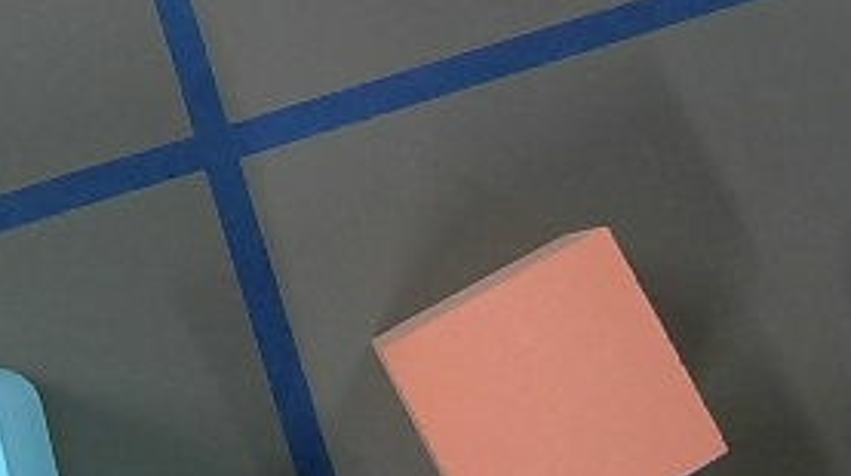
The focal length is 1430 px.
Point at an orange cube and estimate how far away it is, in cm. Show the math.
Pixel: (542, 382)
Endpoints: (435, 461), (667, 334)
Apparent size = sqrt((667 - 435)^2 + (461 - 334)^2) = 264 px
Physical size: about 6.2 cm
Distance from the camera = focal length * physical size / apparent size = 1430 * 6.2 / 264 = 33.6 cm
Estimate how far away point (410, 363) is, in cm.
33.6
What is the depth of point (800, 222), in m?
0.40
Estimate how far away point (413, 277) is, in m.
0.40
